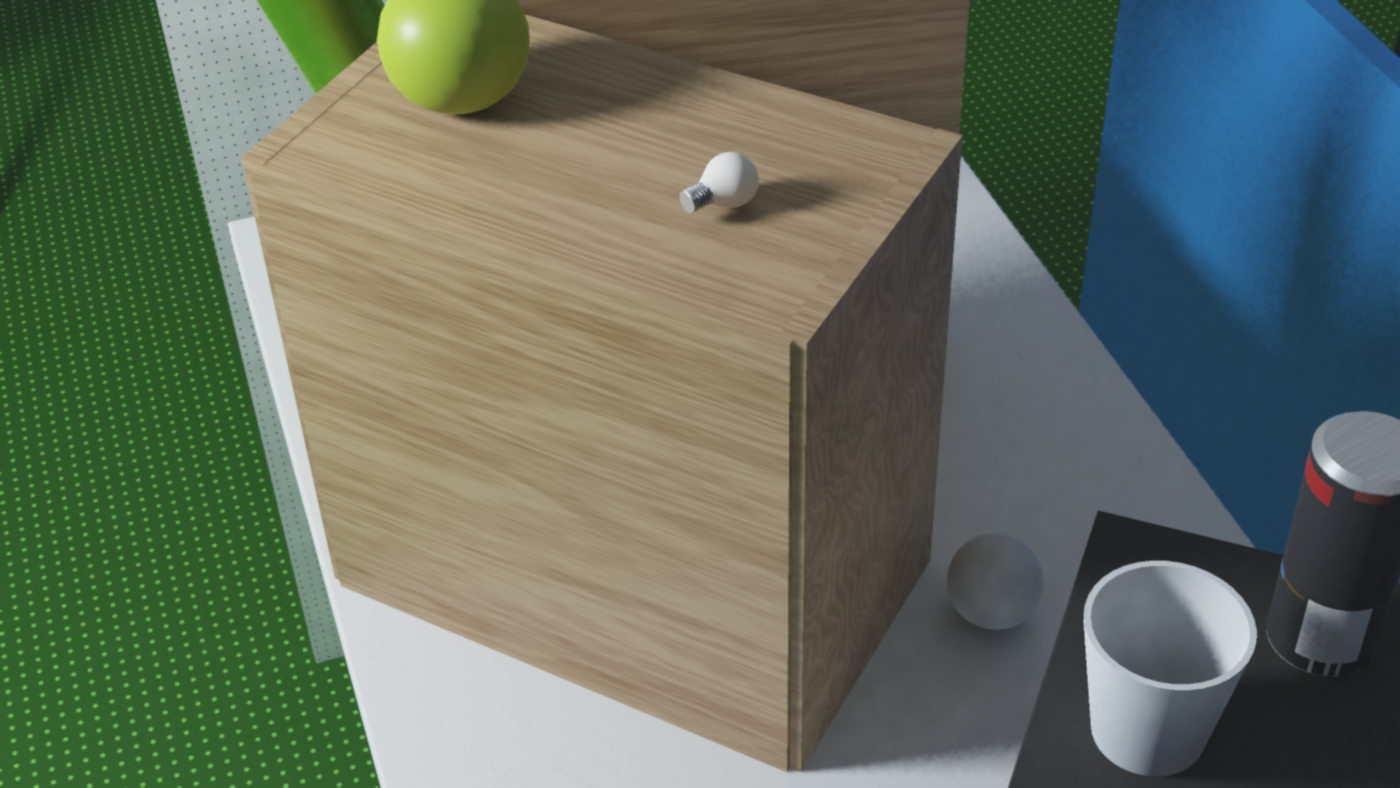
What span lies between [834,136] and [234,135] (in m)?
0.809

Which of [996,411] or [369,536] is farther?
[996,411]

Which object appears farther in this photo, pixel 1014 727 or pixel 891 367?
pixel 1014 727

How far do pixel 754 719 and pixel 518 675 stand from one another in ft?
0.509

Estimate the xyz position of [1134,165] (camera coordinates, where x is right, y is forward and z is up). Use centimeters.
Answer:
(37.1, 171.3, 19.5)

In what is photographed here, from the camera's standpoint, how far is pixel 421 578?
3.875 ft

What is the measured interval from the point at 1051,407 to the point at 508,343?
0.467m

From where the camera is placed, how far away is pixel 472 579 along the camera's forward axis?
1155 millimetres

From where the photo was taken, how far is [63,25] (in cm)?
307.5

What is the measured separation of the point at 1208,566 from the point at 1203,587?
0.356 feet

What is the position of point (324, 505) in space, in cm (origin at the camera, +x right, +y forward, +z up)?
(-22.1, 118.3, -6.6)

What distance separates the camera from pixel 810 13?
3.883 ft

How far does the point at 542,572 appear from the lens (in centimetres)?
111.5

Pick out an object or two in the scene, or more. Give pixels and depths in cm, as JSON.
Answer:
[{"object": "can", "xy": [1341, 548], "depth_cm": 91.4}, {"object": "cup", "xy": [1162, 645], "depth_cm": 95.4}]

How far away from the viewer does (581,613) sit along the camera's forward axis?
112.2cm

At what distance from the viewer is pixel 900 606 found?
120.4 cm

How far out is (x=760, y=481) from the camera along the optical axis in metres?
0.975

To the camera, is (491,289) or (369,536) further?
(369,536)
